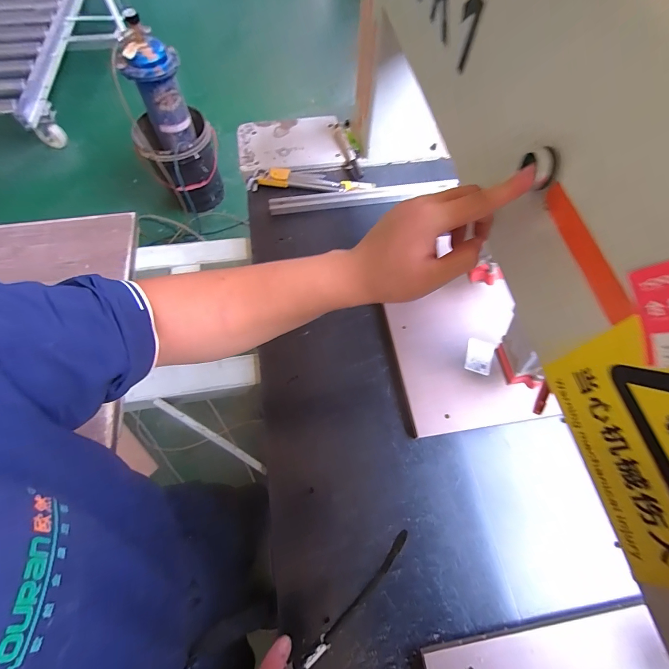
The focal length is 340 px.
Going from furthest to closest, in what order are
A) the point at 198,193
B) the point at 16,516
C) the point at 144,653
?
the point at 198,193
the point at 144,653
the point at 16,516

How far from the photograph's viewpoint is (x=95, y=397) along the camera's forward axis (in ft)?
0.974

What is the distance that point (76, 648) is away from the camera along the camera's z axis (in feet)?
0.647

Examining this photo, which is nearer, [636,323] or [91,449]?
[636,323]

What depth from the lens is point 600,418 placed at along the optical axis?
9.14 inches

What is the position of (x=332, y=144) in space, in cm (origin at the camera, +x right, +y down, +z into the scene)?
(-0.6, -45.7, 80.8)

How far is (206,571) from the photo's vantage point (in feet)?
1.375

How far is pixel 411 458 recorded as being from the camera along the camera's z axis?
21.00 inches

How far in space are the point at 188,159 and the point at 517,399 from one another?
1.577 m

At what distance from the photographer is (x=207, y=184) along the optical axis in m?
1.645

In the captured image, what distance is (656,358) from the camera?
0.617 feet

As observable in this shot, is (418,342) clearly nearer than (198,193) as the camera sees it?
Yes

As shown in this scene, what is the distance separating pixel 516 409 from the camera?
545mm

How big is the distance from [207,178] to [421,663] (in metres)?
1.814

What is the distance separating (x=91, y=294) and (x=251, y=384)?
13.74 inches

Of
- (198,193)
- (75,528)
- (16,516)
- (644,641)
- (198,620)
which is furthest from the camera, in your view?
(198,193)

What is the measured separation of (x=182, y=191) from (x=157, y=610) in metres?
1.695

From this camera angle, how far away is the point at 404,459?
53.3 cm

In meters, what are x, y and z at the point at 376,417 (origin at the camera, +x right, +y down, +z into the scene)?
(0.071, 0.139, 0.567)

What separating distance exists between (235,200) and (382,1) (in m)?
1.523

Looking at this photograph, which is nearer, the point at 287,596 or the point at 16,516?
the point at 16,516

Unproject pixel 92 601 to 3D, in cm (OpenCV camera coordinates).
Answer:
(-15.4, 17.0, 21.5)

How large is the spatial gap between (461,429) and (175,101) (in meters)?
1.609
